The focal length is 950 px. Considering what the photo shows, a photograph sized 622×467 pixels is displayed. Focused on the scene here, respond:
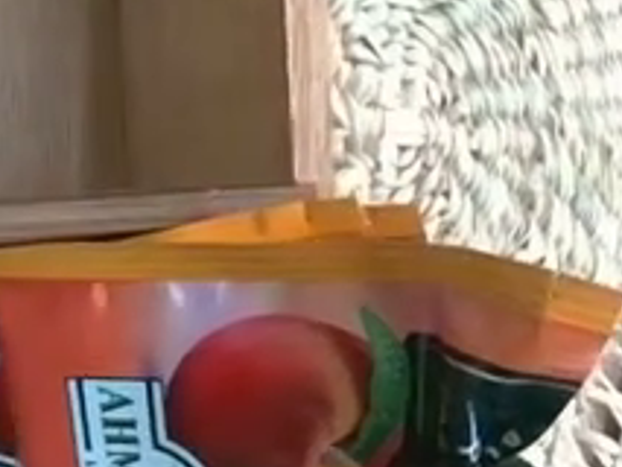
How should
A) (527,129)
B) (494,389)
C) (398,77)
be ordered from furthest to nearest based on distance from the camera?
(527,129)
(398,77)
(494,389)

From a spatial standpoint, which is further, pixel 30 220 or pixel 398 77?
pixel 398 77

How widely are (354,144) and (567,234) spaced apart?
101 mm

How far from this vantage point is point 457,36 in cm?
24.1

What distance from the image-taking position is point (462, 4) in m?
0.242

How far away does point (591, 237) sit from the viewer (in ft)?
0.970

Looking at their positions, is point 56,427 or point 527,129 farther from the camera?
point 527,129

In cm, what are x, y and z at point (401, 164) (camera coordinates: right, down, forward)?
(2.1, -1.6, 22.4)

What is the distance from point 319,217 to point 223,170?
0.029 m

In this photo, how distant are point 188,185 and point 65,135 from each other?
0.85 inches

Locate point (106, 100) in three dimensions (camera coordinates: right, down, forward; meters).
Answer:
(-0.033, -0.021, 0.158)

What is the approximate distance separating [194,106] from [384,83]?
0.268ft

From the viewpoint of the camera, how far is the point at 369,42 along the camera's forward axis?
216mm

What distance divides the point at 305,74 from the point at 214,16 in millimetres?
17

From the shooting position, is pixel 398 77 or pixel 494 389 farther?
pixel 398 77

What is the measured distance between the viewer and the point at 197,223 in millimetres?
120

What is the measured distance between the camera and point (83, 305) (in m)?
0.110

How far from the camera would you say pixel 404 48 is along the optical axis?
0.741ft

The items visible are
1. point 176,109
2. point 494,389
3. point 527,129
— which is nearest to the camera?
point 494,389

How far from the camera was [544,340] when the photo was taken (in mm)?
97

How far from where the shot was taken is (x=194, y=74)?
0.146m

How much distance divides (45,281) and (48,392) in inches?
0.53

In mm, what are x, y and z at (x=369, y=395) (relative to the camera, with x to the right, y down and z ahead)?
(7, 18, 104)
